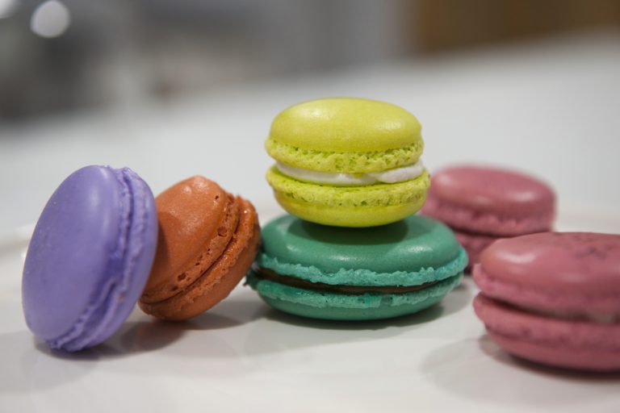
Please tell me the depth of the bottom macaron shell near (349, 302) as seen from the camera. 0.287 m
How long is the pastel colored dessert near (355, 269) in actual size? 0.053 m
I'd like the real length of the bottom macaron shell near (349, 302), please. 0.050 m
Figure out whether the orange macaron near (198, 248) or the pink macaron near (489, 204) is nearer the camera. the orange macaron
